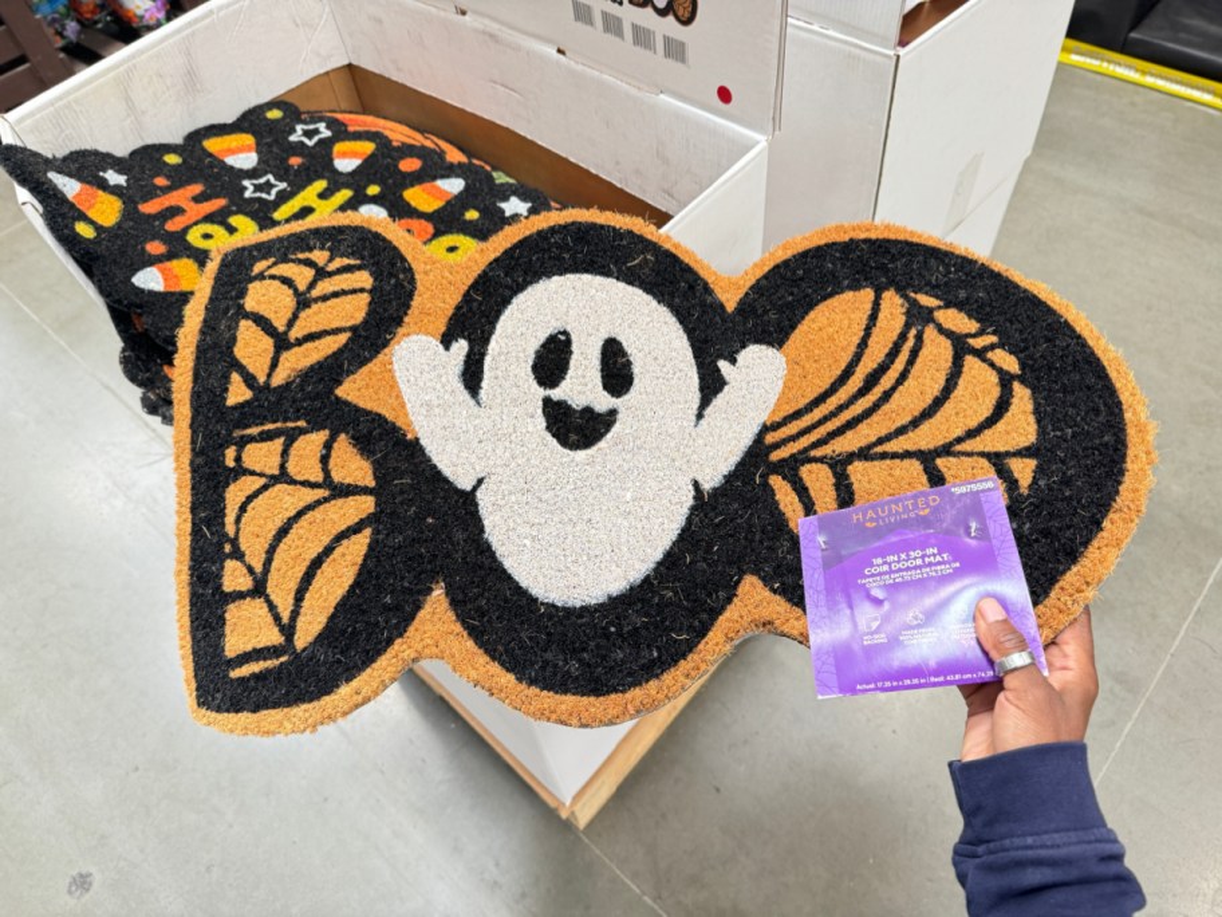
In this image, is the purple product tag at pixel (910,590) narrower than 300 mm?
Yes.

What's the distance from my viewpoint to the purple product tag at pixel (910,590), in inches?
Around 28.1 in.

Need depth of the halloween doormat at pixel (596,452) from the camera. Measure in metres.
Around 0.818 m.

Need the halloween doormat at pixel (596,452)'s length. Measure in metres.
Around 0.752 m.

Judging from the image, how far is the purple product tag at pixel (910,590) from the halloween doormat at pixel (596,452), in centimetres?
Around 25.9 cm.

